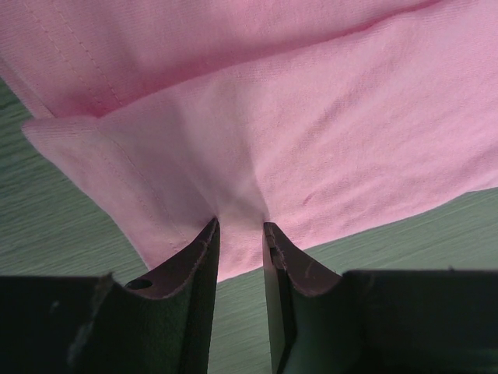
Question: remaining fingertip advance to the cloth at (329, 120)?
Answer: 1.8 centimetres

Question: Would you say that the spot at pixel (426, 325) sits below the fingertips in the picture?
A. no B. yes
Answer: B

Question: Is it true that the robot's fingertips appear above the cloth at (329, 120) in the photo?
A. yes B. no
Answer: B

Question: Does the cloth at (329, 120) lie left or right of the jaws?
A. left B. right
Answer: B

